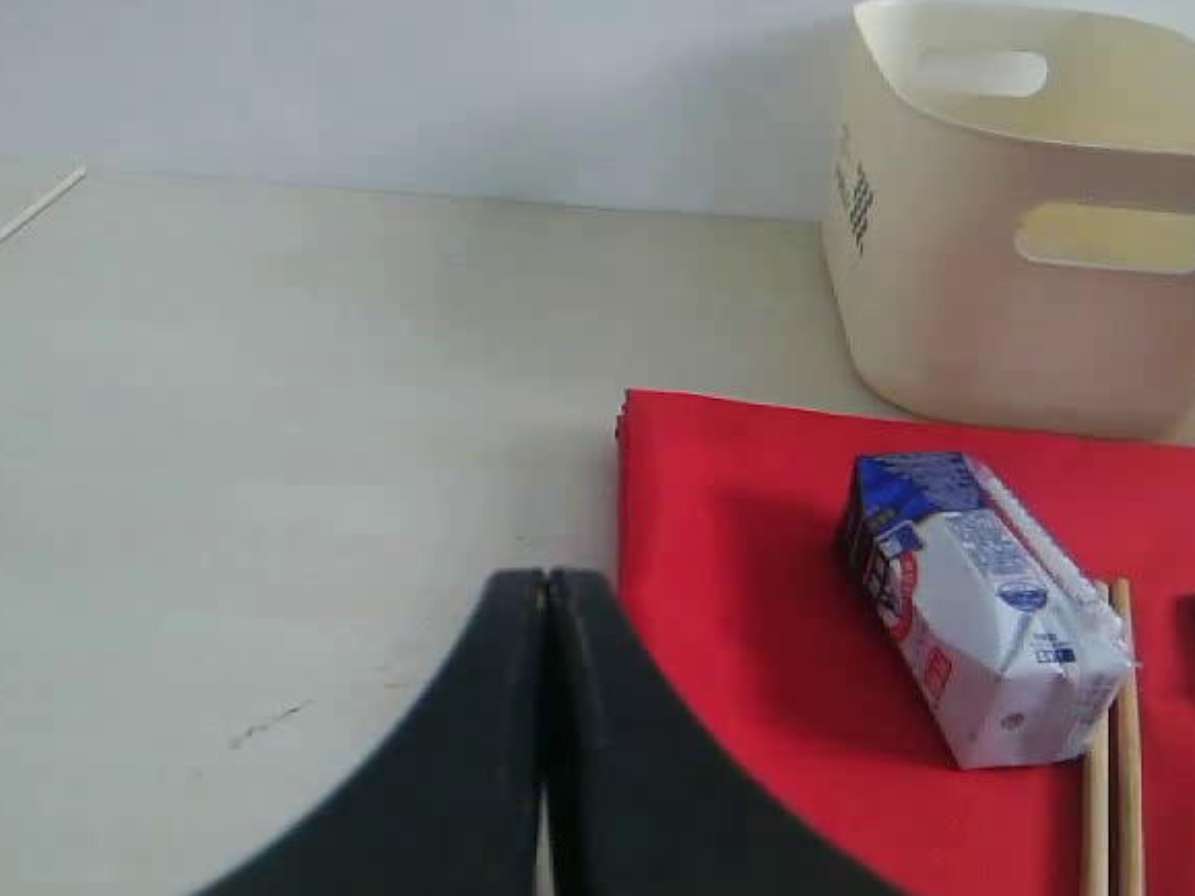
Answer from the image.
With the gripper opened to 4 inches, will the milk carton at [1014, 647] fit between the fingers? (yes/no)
Yes.
